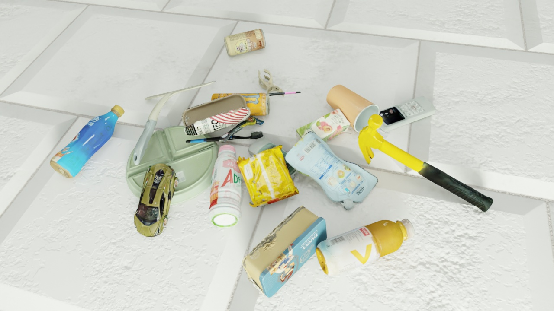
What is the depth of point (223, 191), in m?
0.838
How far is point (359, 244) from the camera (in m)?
0.723
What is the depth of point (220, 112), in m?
0.916
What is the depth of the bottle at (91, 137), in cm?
97.9
